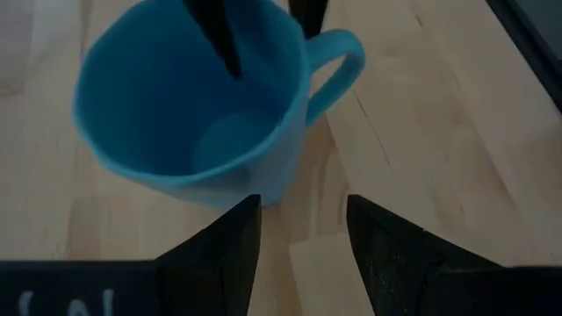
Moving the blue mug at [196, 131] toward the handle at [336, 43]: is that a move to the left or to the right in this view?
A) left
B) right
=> B) right
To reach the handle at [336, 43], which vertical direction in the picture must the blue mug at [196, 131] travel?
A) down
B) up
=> B) up
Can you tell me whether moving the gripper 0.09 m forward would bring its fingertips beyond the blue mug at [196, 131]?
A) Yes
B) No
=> A) Yes
